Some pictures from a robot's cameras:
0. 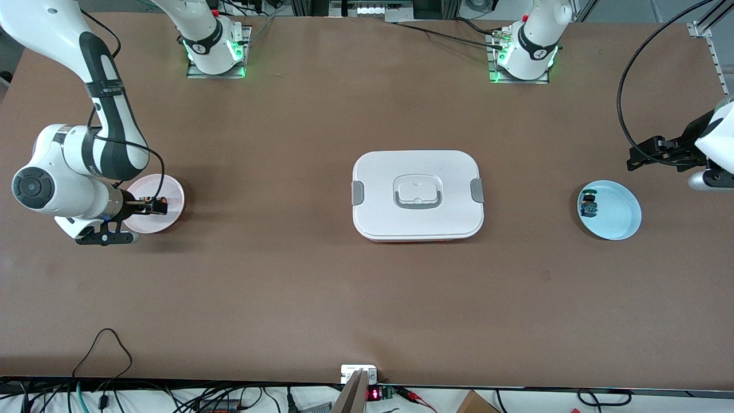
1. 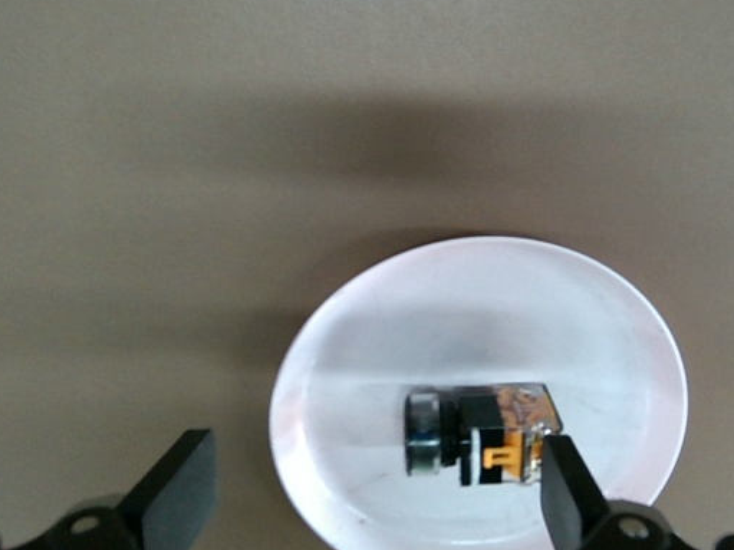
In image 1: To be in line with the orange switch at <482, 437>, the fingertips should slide 37 mm right.
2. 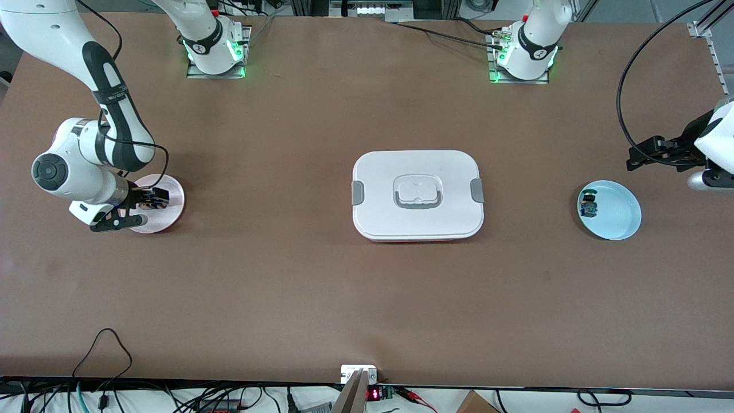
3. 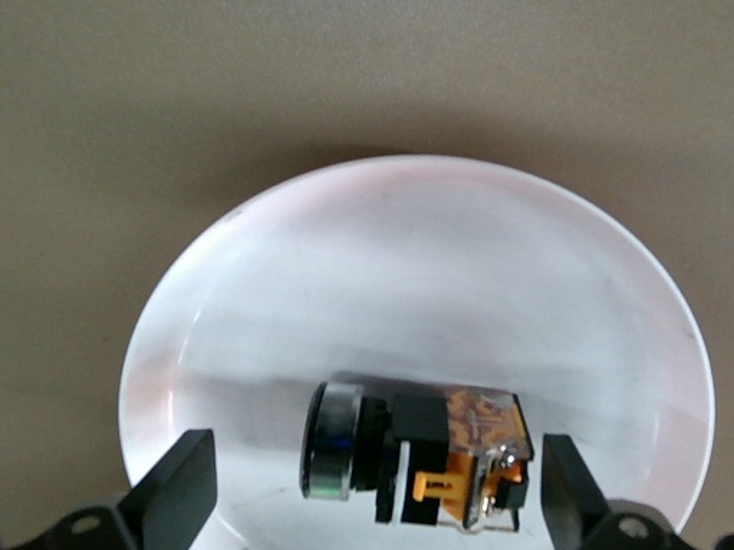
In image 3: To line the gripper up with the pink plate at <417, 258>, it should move 10 mm right and 54 mm up.
